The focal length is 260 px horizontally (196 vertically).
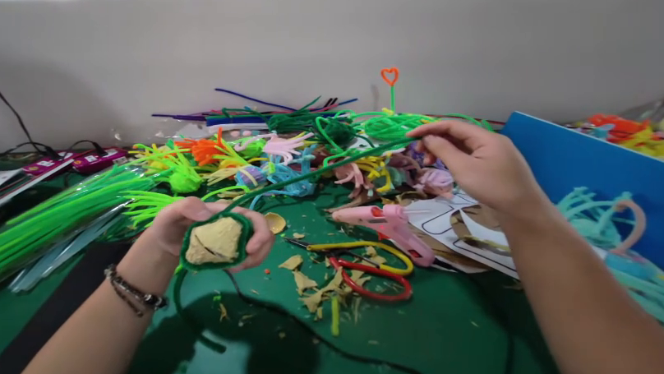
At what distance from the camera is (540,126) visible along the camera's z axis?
53.2 centimetres

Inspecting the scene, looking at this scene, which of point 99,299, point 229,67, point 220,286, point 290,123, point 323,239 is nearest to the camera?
point 99,299

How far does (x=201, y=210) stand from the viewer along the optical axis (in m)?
0.18

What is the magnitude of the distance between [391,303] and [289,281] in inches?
4.47

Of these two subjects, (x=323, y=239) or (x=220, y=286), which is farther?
(x=323, y=239)

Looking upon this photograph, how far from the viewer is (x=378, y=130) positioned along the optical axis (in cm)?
44.2

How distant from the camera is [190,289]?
0.31 m

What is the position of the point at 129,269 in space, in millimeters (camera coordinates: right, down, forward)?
(-170, 94, 207)

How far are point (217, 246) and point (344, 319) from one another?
0.21 meters

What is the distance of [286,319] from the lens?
12.13 inches

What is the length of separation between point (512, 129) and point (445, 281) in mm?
398

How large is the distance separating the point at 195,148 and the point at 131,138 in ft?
0.81

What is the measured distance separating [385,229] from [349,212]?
51 millimetres

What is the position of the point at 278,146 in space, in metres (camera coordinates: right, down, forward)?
(-0.094, -0.095, 0.447)

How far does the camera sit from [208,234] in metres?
0.17

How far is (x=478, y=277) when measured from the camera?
392 mm

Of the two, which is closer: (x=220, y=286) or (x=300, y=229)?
(x=220, y=286)

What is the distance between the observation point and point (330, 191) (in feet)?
1.64

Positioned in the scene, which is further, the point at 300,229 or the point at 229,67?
the point at 229,67

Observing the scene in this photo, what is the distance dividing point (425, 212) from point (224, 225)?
355 mm

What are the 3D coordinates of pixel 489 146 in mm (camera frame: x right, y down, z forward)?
(123, -46, 241)

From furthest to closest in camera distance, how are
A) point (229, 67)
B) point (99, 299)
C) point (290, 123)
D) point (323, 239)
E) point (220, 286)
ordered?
point (229, 67), point (290, 123), point (323, 239), point (220, 286), point (99, 299)

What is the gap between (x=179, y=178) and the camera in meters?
0.41
